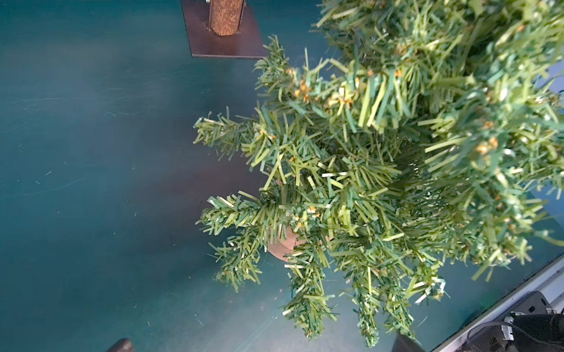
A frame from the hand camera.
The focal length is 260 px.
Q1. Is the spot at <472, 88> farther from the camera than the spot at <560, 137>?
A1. No

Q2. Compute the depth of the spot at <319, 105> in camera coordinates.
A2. Roughly 119 mm

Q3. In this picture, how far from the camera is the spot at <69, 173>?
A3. Roughly 307 mm

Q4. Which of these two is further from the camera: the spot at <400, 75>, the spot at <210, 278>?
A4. The spot at <210, 278>

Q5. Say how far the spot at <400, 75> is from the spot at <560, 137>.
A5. Roughly 99 mm

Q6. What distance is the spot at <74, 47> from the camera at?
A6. Roughly 385 mm

